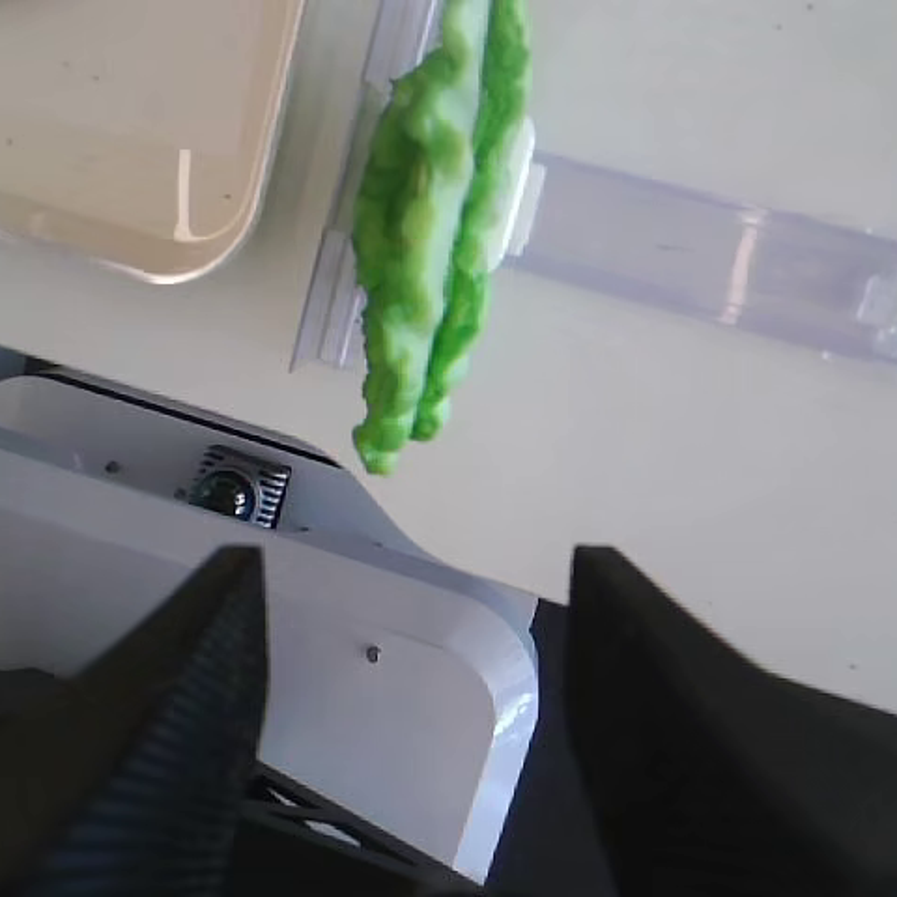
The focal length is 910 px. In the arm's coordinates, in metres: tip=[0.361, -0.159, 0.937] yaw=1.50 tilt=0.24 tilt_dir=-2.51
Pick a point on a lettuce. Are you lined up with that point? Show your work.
Lettuce: at (432, 223)
Going straight down, the gripper lands at: (495, 398)
Error right in the image ≈ -0.004 m
Error up in the image ≈ 0.051 m
Image right, in the arm's axes = (cos(yaw), sin(yaw)) = (cos(1.50), sin(1.50)) = (0.071, 0.997)
Image up, in the arm's axes = (-sin(yaw), cos(yaw)) = (-0.997, 0.071)
Move = error right × image right + error up × image up = -0.004 × (0.071, 0.997) + 0.051 × (-0.997, 0.071) = (-0.051, 0.000) m
New position = tip + move = (0.361, -0.159) + (-0.051, 0.000) = (0.310, -0.159) m
Length of the move = √((-0.051)² + 0.000²) = 0.051 m
Lined up (within 0.02 m)? 0.051 ≥ 0.02, so no
